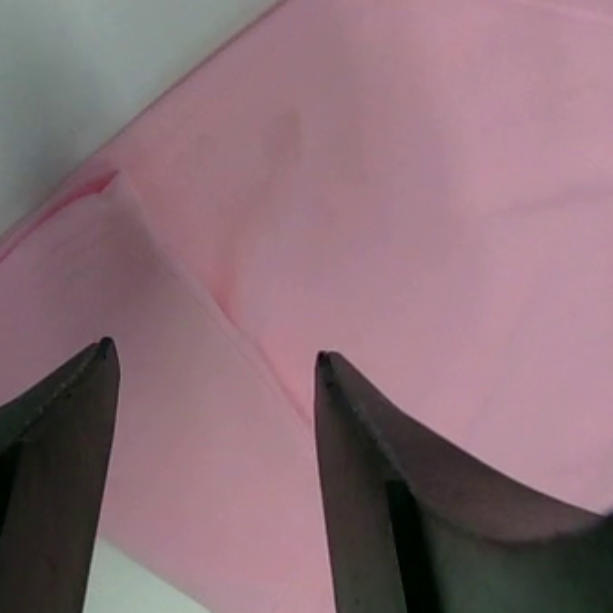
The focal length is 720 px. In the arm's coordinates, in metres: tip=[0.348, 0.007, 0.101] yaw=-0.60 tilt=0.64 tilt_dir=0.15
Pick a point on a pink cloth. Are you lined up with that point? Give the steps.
Pink cloth: pixel (478, 168)
Spot straight below the gripper: (87, 218)
Offset right in the image ≈ 0.158 m
Offset up in the image ≈ -0.004 m
Image right, in the arm's axes = (cos(yaw), sin(yaw)) = (cos(-0.60), sin(-0.60)) = (0.825, -0.565)
Image up, in the arm's axes = (-sin(yaw), cos(yaw)) = (0.565, 0.825)
Move = offset right × image right + offset up × image up = 0.158 × (0.825, -0.565) + (-0.004) × (0.565, 0.825) = (0.128, -0.093) m
Goal = tip + move = (0.348, 0.007) + (0.128, -0.093) = (0.476, -0.086) m
Length of the move = √(0.128² + (-0.093)²) = 0.158 m
Lined up (within 0.02 m)? 0.158 ≥ 0.02, so no
